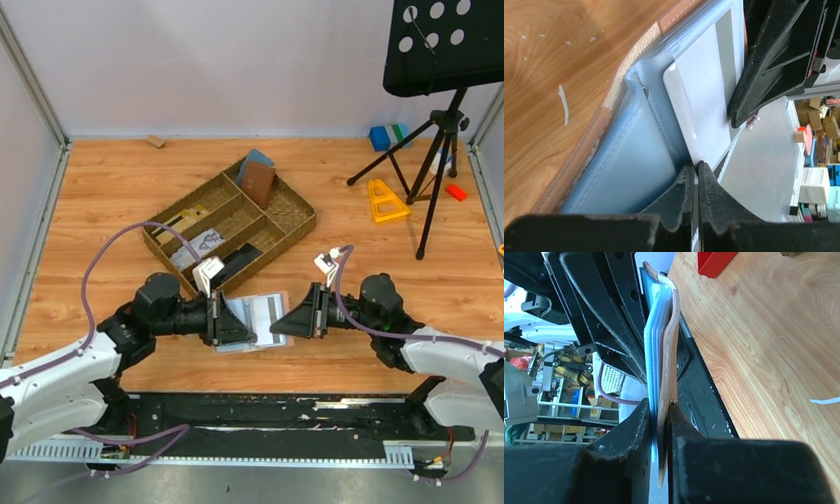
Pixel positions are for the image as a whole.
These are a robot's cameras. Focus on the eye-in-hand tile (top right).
* **fingers to the pale grey credit card at (708, 91) forward along the tool axis:** 1.1 centimetres
* **side shift to align with the pale grey credit card at (708, 91):** right: 0.5 centimetres
